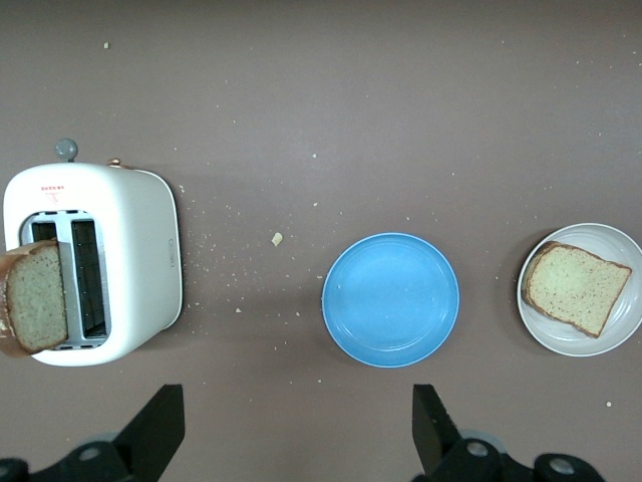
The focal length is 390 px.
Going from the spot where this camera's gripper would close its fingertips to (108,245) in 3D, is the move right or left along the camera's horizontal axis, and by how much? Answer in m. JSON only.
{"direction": "left", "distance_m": 0.217}

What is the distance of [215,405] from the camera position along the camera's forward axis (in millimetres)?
594

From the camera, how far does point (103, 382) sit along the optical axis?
587mm

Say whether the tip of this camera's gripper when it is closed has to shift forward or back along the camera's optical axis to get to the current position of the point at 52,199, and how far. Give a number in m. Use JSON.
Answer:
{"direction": "forward", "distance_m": 0.237}

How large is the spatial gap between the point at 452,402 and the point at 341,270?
273mm

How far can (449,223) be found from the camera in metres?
0.575

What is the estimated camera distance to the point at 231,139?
1.826 feet

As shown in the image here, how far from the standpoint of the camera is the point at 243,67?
1.795 ft

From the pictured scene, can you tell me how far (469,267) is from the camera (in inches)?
22.90

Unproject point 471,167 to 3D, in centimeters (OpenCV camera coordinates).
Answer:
(21.6, -11.5, 56.8)

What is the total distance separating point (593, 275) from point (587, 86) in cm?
27.4

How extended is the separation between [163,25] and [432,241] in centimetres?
49.2

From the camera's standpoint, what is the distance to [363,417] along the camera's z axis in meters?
0.600

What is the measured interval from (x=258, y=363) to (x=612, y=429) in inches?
22.29

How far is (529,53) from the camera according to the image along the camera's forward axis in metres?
0.553

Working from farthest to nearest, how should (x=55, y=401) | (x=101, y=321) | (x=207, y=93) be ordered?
(x=55, y=401) > (x=207, y=93) > (x=101, y=321)

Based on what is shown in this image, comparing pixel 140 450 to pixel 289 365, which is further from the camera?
pixel 289 365

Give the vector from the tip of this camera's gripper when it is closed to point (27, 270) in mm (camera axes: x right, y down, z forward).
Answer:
(-272, -38, 202)

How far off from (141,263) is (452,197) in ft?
1.402

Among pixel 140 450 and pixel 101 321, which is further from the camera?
pixel 101 321

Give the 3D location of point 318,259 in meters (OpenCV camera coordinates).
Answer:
(-0.008, 0.021, 0.576)

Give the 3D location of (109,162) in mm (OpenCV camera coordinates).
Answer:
(-307, -119, 553)

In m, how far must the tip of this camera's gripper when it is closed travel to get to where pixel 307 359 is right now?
0.440

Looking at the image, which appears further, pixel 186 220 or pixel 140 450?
pixel 186 220

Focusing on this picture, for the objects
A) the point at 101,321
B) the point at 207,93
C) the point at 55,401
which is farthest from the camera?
the point at 55,401

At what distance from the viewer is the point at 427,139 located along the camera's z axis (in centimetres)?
56.2

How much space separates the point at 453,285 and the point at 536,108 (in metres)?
0.284
